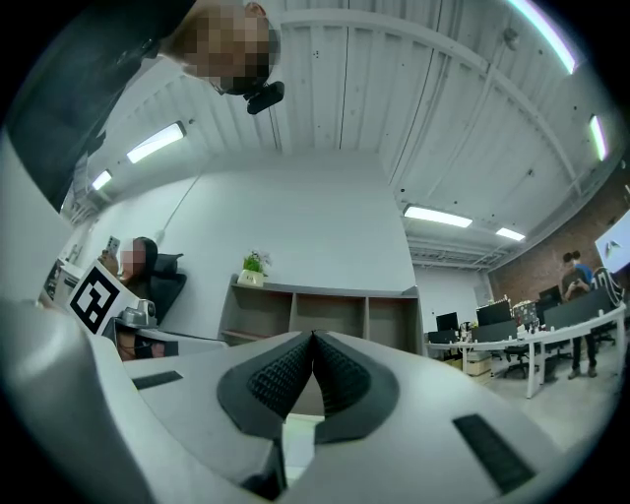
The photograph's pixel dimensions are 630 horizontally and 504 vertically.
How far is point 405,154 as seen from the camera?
4.821 ft

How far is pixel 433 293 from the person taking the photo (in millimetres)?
3263

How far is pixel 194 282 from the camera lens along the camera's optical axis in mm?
753

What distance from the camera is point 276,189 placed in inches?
44.54

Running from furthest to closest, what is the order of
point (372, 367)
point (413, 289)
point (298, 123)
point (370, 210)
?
1. point (298, 123)
2. point (370, 210)
3. point (413, 289)
4. point (372, 367)

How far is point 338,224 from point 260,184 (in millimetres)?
778

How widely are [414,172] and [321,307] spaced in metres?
2.151

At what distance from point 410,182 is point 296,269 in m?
2.117

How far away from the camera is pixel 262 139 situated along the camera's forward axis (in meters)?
1.431

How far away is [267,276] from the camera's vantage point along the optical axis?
0.763 m

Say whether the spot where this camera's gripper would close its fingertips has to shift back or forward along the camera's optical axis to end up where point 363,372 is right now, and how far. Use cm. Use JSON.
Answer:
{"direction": "back", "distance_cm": 5.2}

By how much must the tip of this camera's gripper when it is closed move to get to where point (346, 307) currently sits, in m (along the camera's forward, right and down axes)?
(0.598, 0.165, 0.210)

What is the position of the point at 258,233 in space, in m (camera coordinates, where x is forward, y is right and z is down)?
(0.916, -0.365, -0.135)

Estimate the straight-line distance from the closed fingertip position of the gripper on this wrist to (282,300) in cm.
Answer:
65.6

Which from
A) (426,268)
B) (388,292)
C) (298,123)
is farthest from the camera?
(426,268)

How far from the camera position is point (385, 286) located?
750mm

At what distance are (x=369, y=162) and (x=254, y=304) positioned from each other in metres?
1.653

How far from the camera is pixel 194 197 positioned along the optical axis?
113.6 cm

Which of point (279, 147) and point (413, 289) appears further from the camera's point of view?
point (279, 147)

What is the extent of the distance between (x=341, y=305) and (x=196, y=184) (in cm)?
178.7

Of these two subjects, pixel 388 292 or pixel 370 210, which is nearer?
pixel 388 292

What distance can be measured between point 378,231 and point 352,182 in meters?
0.543

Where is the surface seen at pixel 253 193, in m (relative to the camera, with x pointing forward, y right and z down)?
(1.114, -0.504, -0.502)

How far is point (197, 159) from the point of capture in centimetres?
150.3

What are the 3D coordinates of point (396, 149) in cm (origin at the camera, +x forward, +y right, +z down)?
(144.0, 97.9, -127.7)

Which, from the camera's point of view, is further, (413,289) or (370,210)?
(370,210)

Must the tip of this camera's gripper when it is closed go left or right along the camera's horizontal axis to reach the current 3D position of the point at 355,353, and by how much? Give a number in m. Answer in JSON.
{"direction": "right", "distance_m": 0.029}
